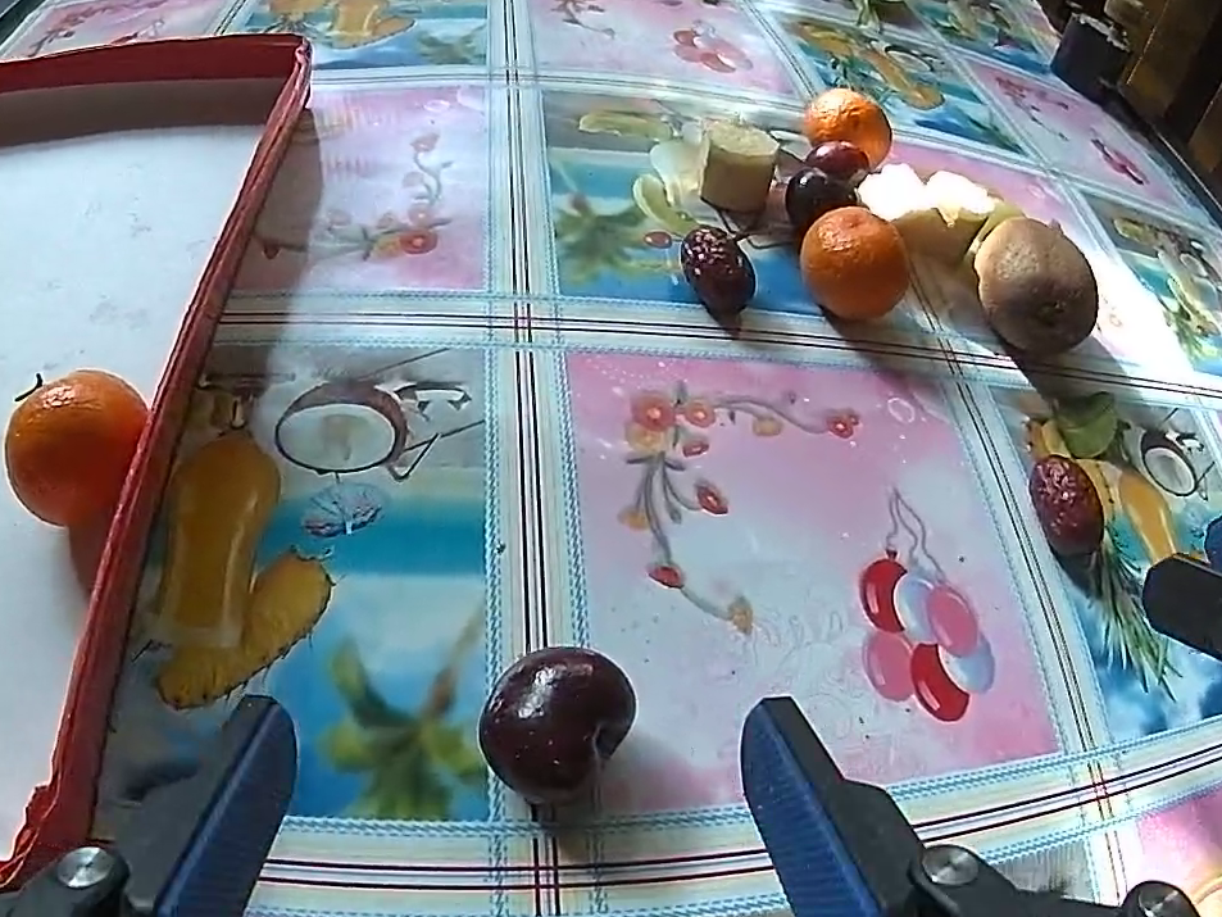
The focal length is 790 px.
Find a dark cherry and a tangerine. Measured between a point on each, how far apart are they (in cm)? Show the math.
Dark cherry: at (558, 743), depth ≈ 13.7 cm
Tangerine: at (75, 446), depth ≈ 15.0 cm
Offset across the image ≈ 11.6 cm
Depth offset = 15.0 - 13.7 = 1.3 cm
Distance = sqrt(offset across the image^2 + depth offset^2) = sqrt(11.6^2 + 1.3^2) = 11.7 cm
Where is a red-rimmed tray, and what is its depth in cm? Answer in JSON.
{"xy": [219, 249], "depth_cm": 18.6}
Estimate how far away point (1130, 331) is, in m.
0.262
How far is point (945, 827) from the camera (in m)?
0.150
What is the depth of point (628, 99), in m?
0.300
